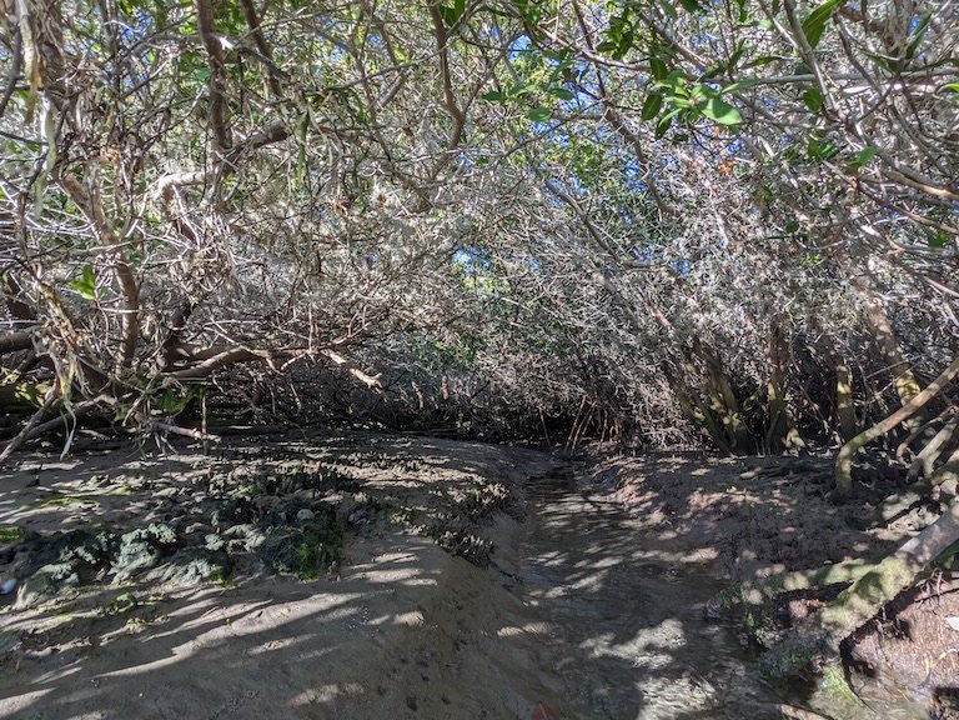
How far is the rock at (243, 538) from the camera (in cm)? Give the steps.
Edges: (222, 537), (265, 537)
True size ~ 32.2 cm
Size in the image = 265 - 222 = 43 px
Focal length ~ 620 px
Depth = focal length * true size / size in the image = 620 * 32.2 / 43 = 464.3 cm
